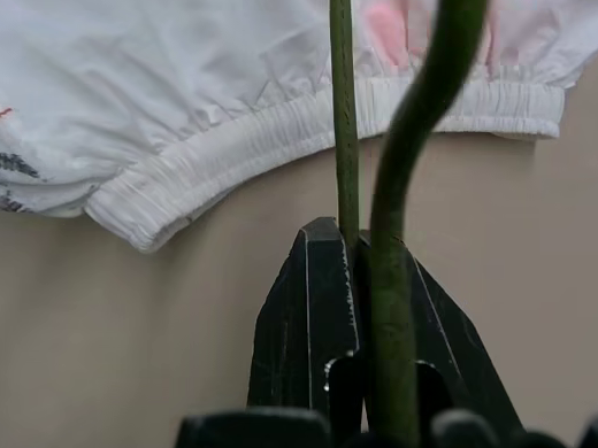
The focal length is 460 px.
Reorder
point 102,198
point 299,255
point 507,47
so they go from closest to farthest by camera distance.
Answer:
point 299,255, point 102,198, point 507,47

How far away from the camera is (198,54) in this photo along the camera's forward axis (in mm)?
181

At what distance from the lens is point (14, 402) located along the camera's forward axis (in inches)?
6.65

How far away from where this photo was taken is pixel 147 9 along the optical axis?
0.580 feet

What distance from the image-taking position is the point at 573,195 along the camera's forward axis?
0.25 meters

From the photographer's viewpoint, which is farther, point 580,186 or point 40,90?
point 580,186

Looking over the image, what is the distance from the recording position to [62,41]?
16.4 centimetres

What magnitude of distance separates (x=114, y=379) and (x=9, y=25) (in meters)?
0.14

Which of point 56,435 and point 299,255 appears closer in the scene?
point 299,255

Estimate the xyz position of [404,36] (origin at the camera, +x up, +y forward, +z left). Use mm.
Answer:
(88, 207, -49)

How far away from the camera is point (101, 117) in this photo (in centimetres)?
15.7

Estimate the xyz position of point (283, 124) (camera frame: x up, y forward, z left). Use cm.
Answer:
(4.2, 19.2, 0.6)

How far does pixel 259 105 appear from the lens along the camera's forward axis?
187 millimetres

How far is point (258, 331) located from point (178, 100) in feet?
0.42

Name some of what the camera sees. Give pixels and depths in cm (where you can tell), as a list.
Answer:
- elastic waistband (224, 156): 17.8 cm
- wire (340, 76)

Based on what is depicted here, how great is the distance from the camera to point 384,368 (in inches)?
2.42

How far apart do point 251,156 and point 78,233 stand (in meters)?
0.07

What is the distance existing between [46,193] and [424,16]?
0.565 feet
